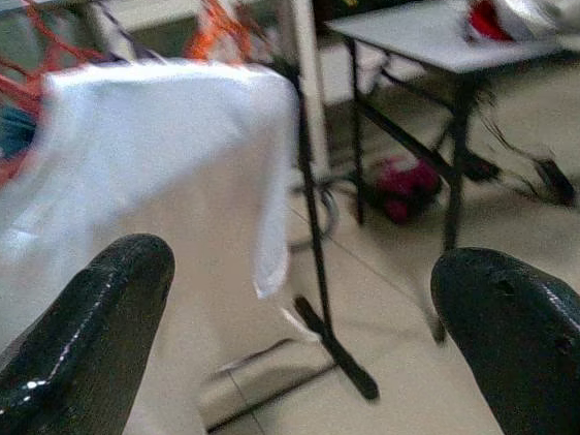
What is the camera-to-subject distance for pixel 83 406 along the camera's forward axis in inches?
2.33

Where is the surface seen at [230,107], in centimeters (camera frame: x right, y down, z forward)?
(-4.3, -7.8, 29.7)

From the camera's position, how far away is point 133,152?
266 mm

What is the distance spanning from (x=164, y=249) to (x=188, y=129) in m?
0.204

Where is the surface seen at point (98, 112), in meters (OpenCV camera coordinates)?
(-0.113, -0.062, 0.240)

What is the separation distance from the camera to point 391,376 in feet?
2.966

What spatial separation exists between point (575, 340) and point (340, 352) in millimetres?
937

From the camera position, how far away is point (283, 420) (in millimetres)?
867

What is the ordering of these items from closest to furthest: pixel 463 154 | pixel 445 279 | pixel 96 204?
pixel 445 279 < pixel 96 204 < pixel 463 154

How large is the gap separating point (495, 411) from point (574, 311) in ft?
0.093

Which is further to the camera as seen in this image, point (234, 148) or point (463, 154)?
point (463, 154)

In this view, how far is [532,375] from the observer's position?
71 millimetres

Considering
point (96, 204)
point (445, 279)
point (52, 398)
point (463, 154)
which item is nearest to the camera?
point (52, 398)

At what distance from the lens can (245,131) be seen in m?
0.313

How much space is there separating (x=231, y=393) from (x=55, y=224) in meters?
0.793

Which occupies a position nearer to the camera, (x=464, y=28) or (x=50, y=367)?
(x=50, y=367)

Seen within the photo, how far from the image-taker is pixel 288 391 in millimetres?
918

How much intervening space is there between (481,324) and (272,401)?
909 millimetres

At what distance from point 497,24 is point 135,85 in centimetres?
66.7

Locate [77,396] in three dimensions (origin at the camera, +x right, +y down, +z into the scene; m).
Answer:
(-0.030, 0.026, 0.058)

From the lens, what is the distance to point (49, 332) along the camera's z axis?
6.1cm

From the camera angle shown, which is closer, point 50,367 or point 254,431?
point 50,367

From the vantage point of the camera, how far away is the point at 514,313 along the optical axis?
7.4 centimetres
